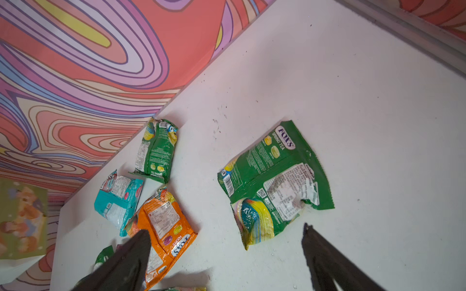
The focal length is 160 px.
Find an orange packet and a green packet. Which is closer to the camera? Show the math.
Orange packet: at (161, 217), depth ≈ 33.8 cm
Green packet: at (275, 177), depth ≈ 23.7 cm
Depths: 23.7 < 33.8
Closer to the camera: green packet
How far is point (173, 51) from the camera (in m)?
0.420
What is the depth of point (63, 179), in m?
0.633
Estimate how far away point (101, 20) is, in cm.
33.2
